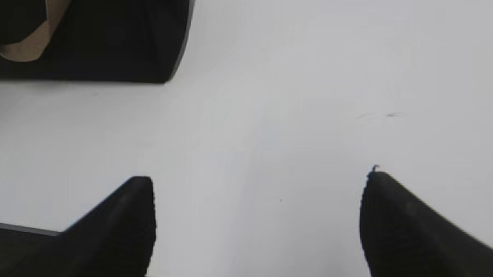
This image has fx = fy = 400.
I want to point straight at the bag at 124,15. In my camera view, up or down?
up
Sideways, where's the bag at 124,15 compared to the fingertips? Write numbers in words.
left: twelve centimetres
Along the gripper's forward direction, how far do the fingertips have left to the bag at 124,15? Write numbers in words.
twenty-seven centimetres
